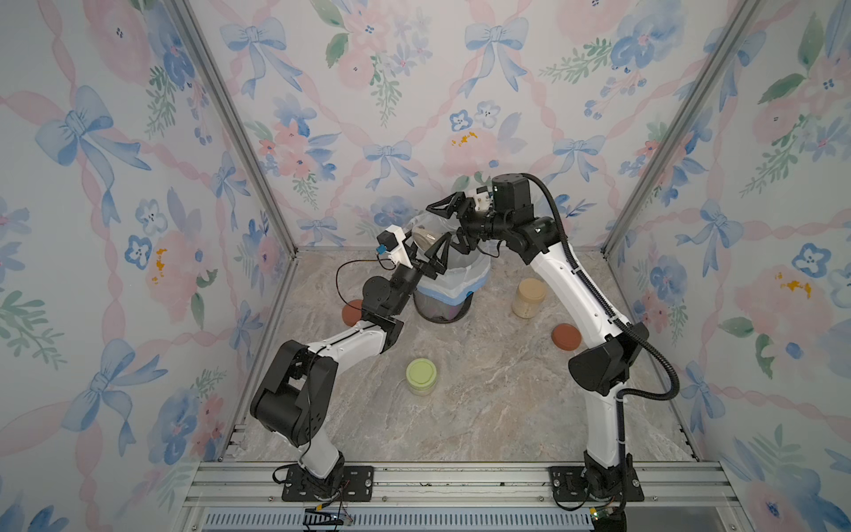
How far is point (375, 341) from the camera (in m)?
0.63
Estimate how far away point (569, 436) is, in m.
0.83
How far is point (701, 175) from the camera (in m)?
0.84
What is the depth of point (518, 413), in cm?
86.5
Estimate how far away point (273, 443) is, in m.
0.81
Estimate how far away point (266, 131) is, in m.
0.93
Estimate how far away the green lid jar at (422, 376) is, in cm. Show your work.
Edge pixels: (422, 357), (422, 396)
Actual size ≈ 10.1 cm
Size in the image = 396 - 357 = 39 px
Focal length ≈ 330 px
Depth = focal length · actual size / size in the image = 330 · 10.1 / 39 = 85.5 cm
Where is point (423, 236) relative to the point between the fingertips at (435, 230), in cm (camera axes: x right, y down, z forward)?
-2.8, 2.0, -3.4
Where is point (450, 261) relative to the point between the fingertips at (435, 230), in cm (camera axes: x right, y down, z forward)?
3.0, 7.1, -2.6
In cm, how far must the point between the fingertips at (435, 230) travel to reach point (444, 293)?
18.1
